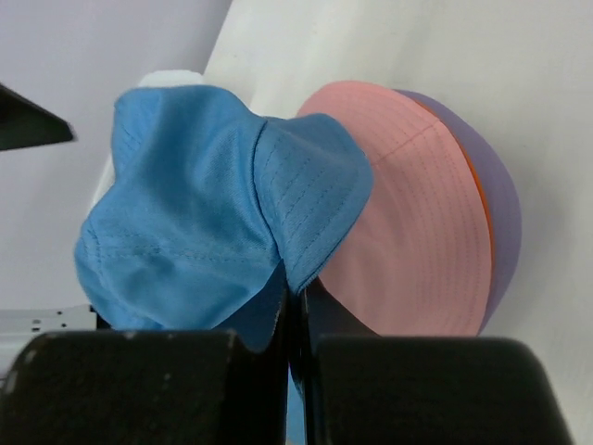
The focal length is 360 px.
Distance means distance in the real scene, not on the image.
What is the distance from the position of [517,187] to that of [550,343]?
0.457 ft

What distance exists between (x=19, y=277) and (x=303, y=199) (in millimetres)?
810

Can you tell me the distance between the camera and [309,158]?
0.455 feet

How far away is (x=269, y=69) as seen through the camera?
638 mm

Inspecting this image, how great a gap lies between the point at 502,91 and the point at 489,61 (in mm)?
41

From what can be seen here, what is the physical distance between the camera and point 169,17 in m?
0.76

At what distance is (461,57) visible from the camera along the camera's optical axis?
40.6cm

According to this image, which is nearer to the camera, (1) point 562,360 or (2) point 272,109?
(1) point 562,360

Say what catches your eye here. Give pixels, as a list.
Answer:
- lavender hat [501,218]
- pink hat [418,222]
- orange hat [476,199]

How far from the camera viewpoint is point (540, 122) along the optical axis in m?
0.34

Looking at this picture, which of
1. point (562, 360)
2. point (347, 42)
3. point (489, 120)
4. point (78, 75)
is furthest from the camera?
point (78, 75)

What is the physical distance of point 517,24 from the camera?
1.226ft

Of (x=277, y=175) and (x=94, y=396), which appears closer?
(x=94, y=396)

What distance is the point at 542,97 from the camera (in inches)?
13.47

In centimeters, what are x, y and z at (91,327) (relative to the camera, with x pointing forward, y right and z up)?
(47.9, -28.0, -13.7)

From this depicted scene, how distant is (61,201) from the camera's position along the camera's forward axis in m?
0.72

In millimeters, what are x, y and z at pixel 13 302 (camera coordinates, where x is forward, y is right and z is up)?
(711, -570, -154)
